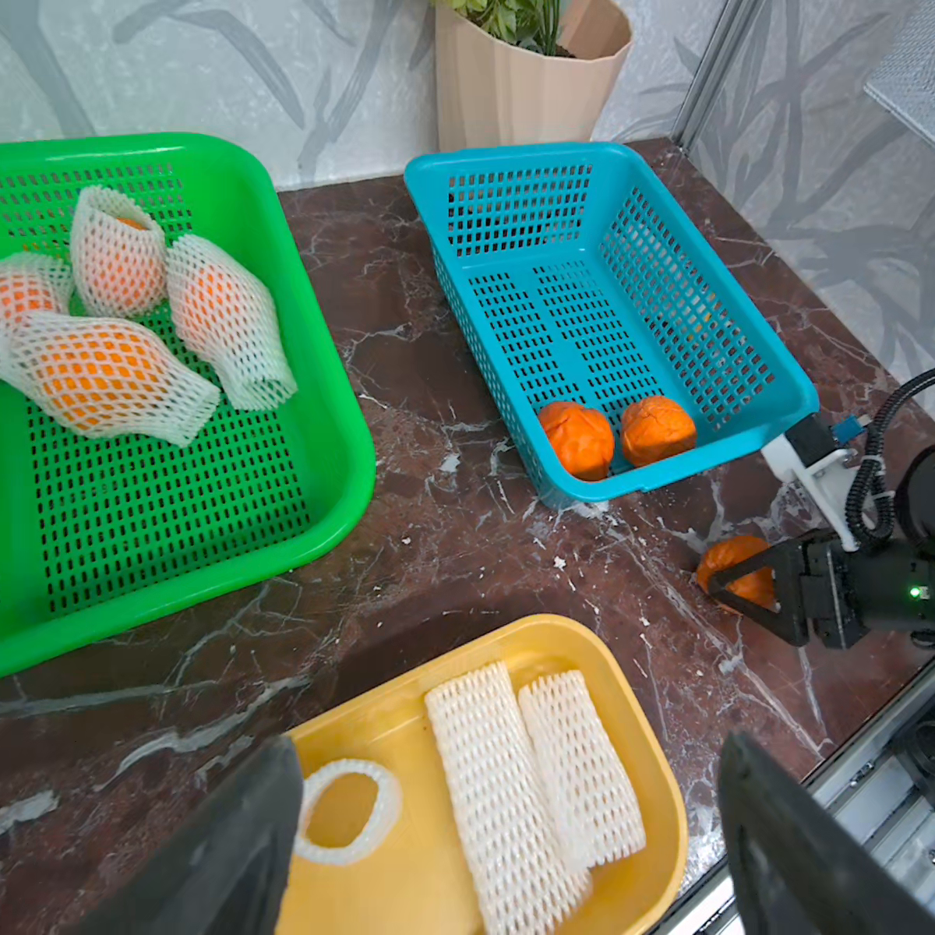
If the image were rotated by two quarter turns, would the perforated green basket near (13, 537) sit on the left or right?
right
Which side of the image has the perforated green basket near (13, 537) in it, left or right?
left
